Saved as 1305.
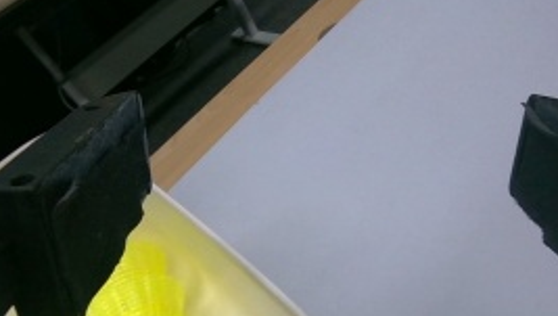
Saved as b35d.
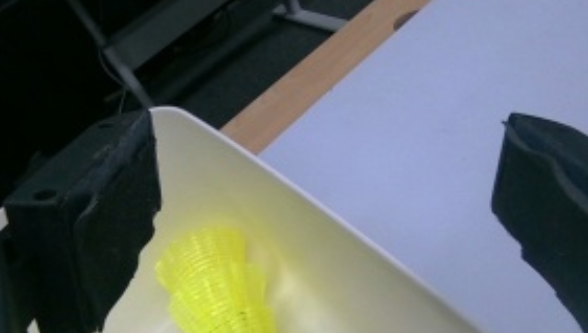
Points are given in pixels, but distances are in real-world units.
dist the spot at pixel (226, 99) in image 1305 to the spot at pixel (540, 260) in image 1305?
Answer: ~38.1 cm
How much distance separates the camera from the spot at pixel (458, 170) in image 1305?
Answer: ~31.9 cm
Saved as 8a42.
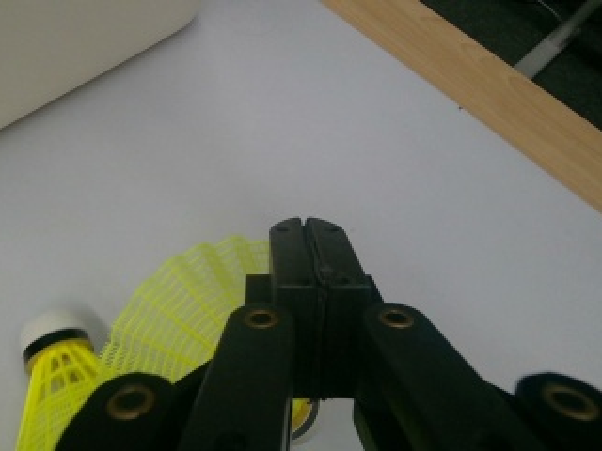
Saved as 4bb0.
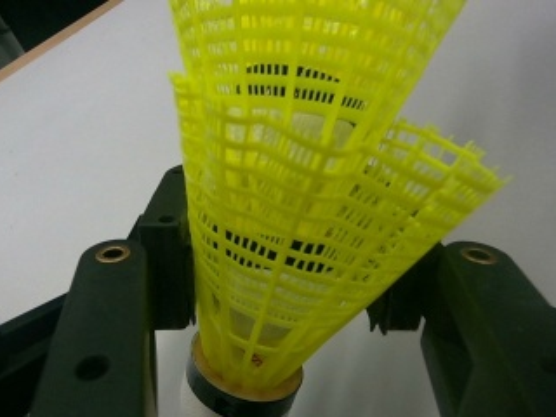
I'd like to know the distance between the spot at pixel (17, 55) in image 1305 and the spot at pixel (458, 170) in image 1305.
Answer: ~154.4 cm
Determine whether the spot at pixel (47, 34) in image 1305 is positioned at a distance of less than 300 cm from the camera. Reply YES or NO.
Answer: YES
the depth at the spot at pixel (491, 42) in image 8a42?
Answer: ~140.4 cm
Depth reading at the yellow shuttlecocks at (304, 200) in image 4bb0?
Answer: ~6.0 cm
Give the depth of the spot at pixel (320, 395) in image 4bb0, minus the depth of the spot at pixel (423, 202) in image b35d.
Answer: -20.8 cm
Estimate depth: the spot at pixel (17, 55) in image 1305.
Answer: ~147.5 cm
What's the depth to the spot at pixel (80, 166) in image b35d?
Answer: ~8.1 cm
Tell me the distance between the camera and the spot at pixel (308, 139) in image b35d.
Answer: ~42.4 cm
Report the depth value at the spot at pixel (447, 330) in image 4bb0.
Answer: ~8.0 cm
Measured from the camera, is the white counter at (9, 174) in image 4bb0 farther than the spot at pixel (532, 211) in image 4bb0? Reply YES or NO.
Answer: YES
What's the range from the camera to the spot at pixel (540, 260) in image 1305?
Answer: ~25.5 cm
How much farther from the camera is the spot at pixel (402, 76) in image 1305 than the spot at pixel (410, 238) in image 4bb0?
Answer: 35.1 cm
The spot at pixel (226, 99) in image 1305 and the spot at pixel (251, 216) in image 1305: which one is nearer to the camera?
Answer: The spot at pixel (251, 216) in image 1305
